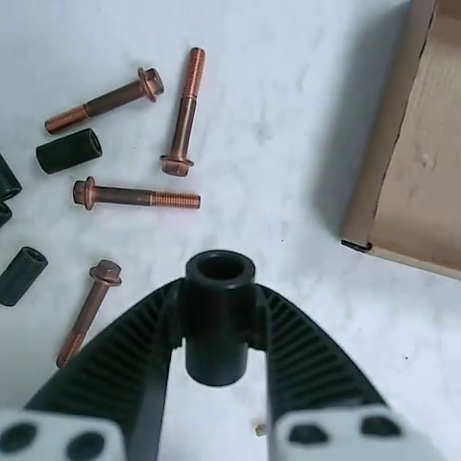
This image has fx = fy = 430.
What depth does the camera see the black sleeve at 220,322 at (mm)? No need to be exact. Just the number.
122
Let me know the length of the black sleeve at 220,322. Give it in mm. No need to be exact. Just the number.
42
